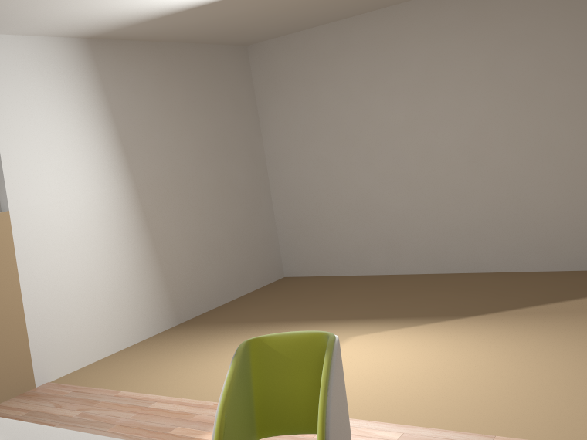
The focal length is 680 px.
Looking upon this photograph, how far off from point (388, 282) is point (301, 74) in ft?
7.64

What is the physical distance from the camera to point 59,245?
526 centimetres

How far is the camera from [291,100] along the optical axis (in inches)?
287

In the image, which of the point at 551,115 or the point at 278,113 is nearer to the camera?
the point at 551,115

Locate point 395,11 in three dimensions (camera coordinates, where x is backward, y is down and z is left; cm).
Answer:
(-647, -201, -100)

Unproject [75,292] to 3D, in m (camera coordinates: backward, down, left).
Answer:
(-5.37, 0.57, 1.72)

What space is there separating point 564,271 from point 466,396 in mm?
2778

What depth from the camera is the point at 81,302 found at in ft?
17.8

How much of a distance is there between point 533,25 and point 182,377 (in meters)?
4.08

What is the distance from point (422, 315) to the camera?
542 centimetres

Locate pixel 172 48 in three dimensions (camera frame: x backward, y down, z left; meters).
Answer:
(-6.45, -1.67, 1.18)

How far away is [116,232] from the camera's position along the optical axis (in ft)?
18.8

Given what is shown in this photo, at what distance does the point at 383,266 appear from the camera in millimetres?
7064

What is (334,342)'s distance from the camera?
7.61 ft

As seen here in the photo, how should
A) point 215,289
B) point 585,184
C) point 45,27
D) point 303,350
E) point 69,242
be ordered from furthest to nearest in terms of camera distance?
point 215,289 → point 585,184 → point 69,242 → point 45,27 → point 303,350

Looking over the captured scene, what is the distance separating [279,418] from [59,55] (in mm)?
3989

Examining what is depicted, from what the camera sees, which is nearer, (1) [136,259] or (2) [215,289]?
(1) [136,259]

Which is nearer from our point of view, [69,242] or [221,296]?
[69,242]

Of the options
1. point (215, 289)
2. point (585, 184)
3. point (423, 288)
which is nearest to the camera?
point (585, 184)

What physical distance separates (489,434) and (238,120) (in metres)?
4.66

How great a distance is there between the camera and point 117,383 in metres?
4.88

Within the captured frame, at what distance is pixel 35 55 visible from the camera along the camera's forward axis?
5.13 m

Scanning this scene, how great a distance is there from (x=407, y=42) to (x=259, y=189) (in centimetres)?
226
